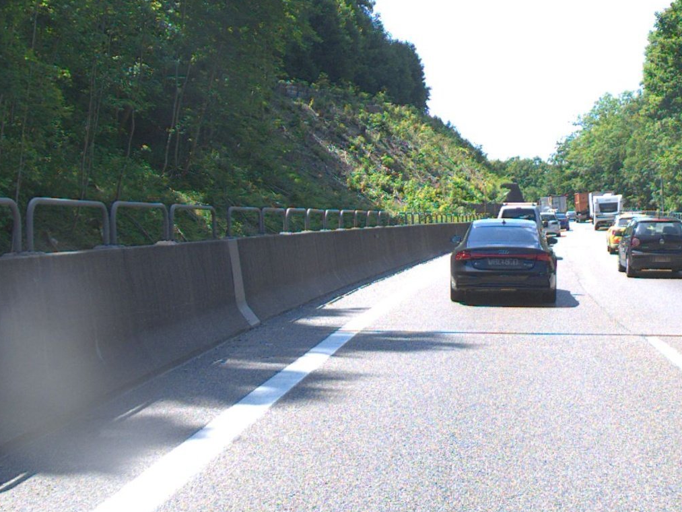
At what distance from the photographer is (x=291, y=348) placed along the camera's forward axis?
12554 mm

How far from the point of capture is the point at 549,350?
1225 centimetres

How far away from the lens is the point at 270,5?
60.2m

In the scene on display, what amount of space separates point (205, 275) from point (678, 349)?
218 inches

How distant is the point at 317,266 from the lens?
66.6ft

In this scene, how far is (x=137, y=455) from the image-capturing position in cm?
704

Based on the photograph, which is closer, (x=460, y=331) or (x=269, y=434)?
(x=269, y=434)

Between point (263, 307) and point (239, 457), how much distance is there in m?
8.41

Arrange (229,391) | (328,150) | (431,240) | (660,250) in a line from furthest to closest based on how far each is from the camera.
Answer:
(328,150)
(431,240)
(660,250)
(229,391)

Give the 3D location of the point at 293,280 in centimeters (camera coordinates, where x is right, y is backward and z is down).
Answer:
(-77, -1813, 39)

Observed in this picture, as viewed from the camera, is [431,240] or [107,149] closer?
[431,240]

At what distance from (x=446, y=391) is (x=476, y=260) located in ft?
28.7

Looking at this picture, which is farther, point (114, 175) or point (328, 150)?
point (328, 150)

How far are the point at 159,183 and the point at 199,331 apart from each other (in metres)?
47.3

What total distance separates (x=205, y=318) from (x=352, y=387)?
10.9 ft

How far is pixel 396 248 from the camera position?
31.5 m

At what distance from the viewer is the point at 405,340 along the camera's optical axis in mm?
13220

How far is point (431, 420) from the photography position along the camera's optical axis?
26.7 feet

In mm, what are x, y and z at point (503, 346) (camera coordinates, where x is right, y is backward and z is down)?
(1894, -12653, 1014)

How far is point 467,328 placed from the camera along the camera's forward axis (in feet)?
47.8

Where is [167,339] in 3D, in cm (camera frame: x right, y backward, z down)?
(-168, -1095, 78)

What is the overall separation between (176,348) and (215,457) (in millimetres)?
4067

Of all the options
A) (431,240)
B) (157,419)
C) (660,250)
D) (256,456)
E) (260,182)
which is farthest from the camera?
(260,182)
